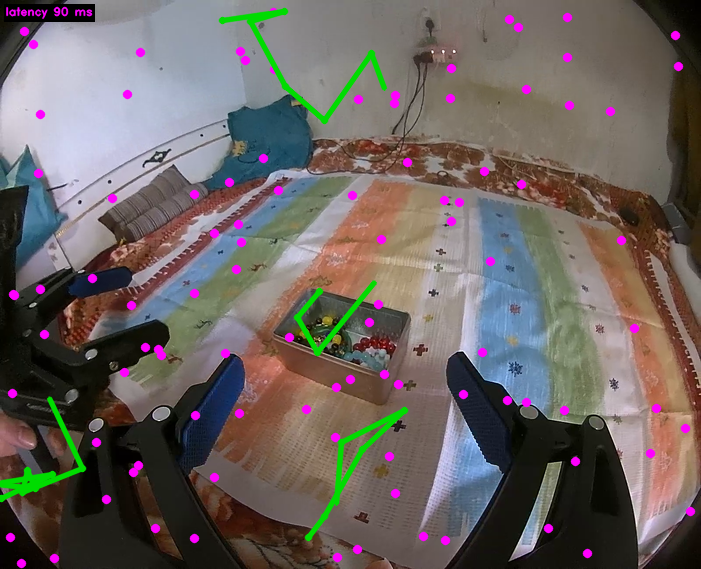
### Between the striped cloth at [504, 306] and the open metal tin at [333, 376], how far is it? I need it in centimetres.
28.7

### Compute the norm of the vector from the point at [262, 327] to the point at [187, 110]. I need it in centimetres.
113.7

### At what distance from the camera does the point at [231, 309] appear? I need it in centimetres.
41.2

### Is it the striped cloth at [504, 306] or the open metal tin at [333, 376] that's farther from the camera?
striped cloth

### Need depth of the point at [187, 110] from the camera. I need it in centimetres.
84.8

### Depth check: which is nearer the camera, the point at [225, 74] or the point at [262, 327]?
point at [262, 327]

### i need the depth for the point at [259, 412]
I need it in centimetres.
27.9

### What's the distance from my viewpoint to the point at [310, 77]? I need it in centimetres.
95.3

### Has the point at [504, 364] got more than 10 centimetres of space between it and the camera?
Yes.

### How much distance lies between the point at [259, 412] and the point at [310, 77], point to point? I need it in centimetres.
129.7

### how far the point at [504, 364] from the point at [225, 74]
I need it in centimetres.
157.5

